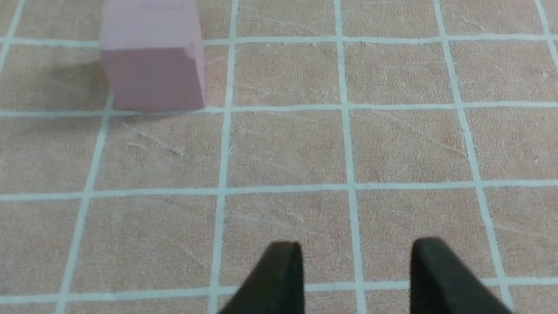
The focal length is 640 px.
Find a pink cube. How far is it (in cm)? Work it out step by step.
Location: (153, 61)
Opposite edges: (100, 55), (203, 48)
Apparent size = √((203 - 100)² + (55 - 48)²) = 103 px
Actual size ≈ 3.8 cm
Distance from the camera = focal length · actual size / apparent size = 640 · 3.8 / 103 = 23.6 cm
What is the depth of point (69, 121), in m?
0.258
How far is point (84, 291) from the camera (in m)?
0.211
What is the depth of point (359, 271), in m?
0.218
